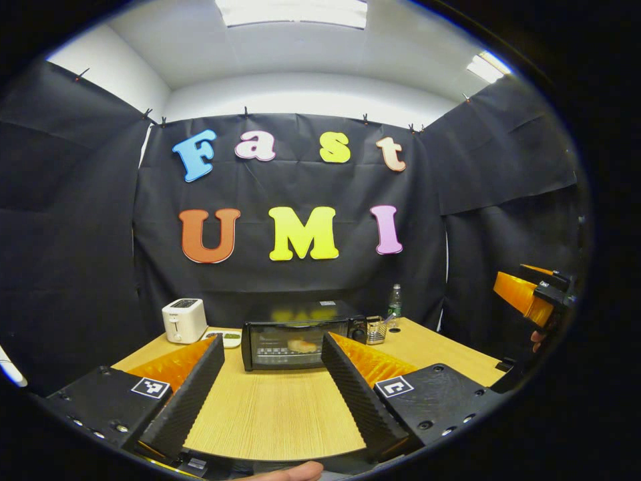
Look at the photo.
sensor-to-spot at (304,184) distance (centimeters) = 110
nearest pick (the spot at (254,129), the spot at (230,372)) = spot at (230,372)
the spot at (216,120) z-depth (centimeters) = 100
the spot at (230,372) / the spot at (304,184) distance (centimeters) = 102
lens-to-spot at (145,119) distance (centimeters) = 76
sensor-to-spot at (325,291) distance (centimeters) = 104
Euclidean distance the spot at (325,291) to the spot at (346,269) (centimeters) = 16
